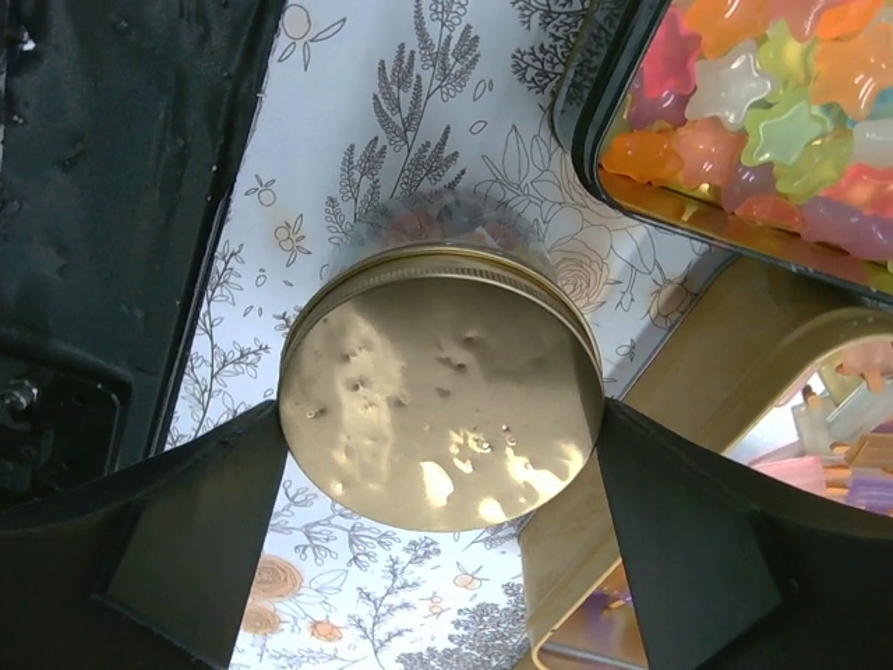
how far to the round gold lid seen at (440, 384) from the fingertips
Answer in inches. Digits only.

0.8

